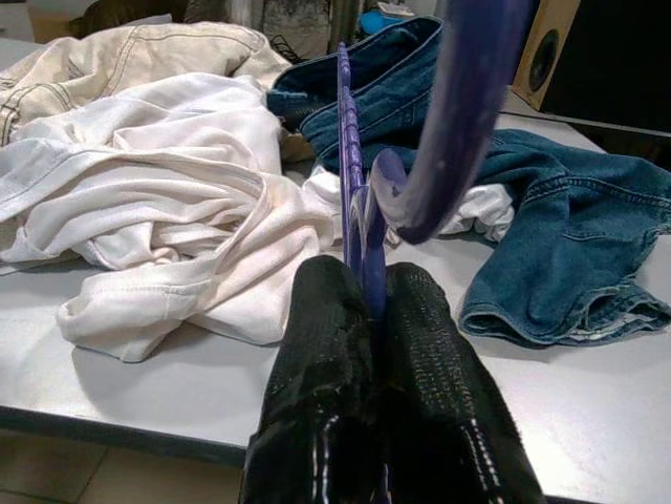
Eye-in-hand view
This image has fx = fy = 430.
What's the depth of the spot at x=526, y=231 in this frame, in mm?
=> 280 mm
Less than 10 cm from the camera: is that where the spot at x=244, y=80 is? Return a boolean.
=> false
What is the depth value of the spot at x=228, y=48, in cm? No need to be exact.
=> 44 cm
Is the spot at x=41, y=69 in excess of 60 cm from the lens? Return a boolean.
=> false
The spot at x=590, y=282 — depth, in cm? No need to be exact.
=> 26 cm
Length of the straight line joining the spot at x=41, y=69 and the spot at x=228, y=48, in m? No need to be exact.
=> 0.18 m
